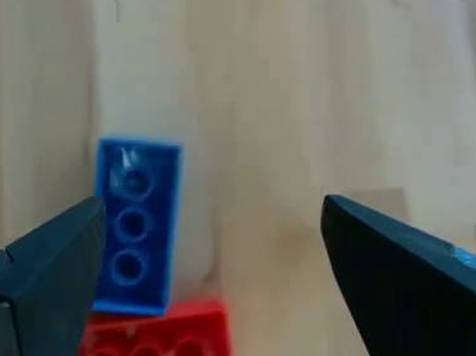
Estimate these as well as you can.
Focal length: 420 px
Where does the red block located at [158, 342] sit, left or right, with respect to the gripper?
left
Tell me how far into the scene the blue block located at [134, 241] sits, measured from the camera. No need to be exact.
15 centimeters
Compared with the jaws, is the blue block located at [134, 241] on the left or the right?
left
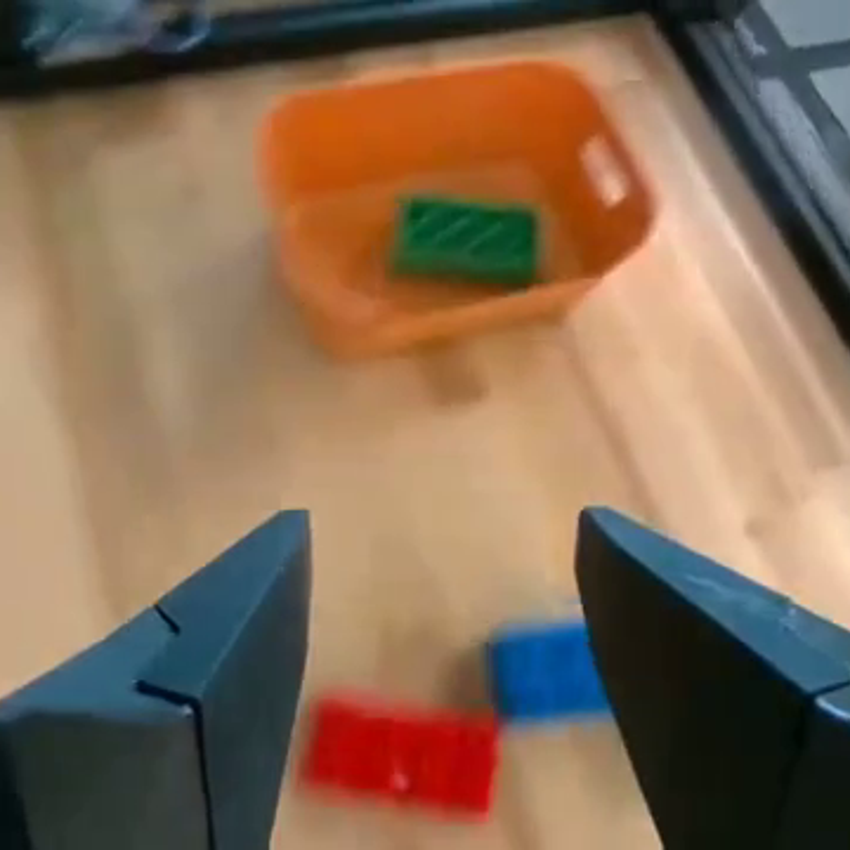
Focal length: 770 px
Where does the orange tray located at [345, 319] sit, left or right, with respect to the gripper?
left
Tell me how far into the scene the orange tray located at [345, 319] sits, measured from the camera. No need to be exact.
31 centimeters
